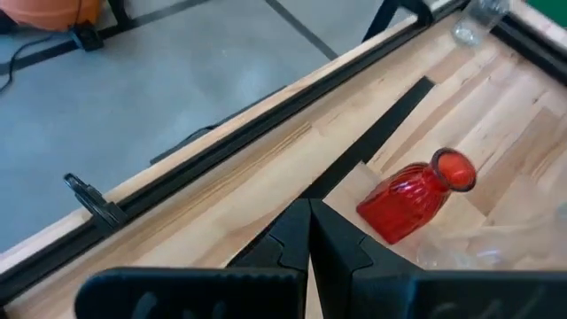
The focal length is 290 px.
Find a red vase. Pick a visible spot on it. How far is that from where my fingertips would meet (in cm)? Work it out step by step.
Where the fingertips would meet: at (311, 212), depth ≈ 11.0 cm
Red vase: at (404, 202), depth ≈ 25.0 cm
Ahead = object depth − fingertip depth = 25.0 − 11.0 = 14.0 cm
Right of the fingertips ≈ 9.4 cm
Down from the fingertips ≈ 1.6 cm
Straight-line distance = √(ahead² + right² + down²) = √(14.0² + 9.4² + 1.6²) = 16.9 cm
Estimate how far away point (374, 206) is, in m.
0.283
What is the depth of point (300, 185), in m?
0.358
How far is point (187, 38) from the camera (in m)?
1.585
